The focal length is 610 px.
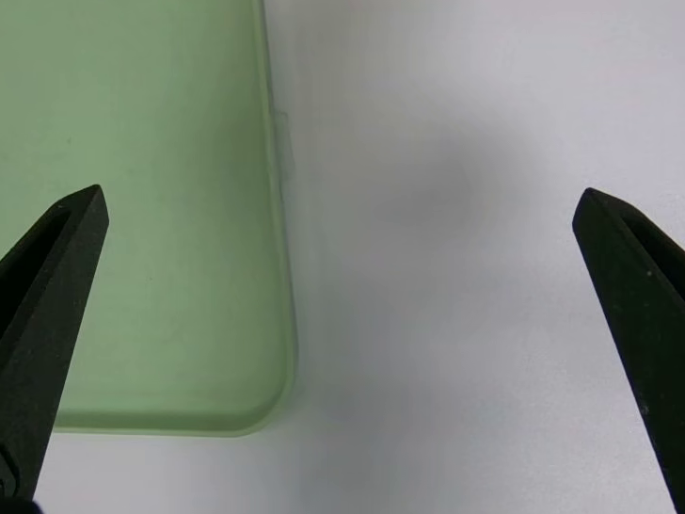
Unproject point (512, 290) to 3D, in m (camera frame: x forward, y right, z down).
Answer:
(0.249, 0.066, 0.013)

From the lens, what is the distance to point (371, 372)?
265mm

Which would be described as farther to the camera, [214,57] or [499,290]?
[214,57]

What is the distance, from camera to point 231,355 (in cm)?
28.0

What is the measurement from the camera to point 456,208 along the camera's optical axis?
25.3cm

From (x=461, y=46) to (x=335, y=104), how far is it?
2.23 inches

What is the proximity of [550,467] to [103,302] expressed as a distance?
214mm

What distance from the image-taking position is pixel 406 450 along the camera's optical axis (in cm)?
26.2

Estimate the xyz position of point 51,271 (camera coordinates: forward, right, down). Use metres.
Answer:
(0.088, -0.044, 0.002)

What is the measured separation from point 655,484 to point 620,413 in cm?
2.8

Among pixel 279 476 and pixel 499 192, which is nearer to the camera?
pixel 499 192

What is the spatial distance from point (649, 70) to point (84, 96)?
251 mm

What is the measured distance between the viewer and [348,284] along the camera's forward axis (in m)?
0.27

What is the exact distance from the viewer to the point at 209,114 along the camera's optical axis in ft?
0.91

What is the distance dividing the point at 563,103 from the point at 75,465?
0.942 ft

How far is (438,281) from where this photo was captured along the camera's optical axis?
256 mm

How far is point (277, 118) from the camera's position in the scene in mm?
270

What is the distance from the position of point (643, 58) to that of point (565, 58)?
26 millimetres

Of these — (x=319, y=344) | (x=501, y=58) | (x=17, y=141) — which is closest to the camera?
(x=501, y=58)

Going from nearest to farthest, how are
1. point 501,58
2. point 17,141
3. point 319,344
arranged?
point 501,58, point 319,344, point 17,141

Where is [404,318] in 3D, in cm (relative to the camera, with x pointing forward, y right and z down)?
(26.0, 2.5, 2.6)

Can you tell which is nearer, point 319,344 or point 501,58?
point 501,58

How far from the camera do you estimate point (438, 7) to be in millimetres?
251
